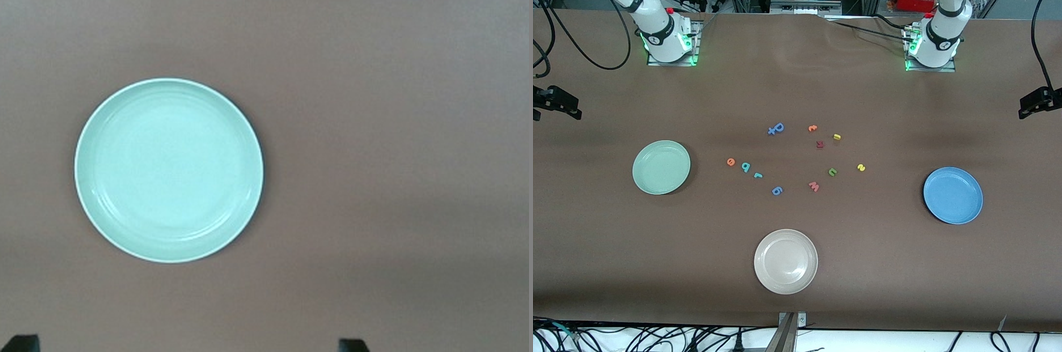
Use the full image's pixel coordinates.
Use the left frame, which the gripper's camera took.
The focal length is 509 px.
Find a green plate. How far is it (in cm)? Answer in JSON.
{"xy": [169, 172], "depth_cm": 55.3}
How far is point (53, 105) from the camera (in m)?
0.55
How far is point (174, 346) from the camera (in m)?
0.60
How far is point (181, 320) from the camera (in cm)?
59.0
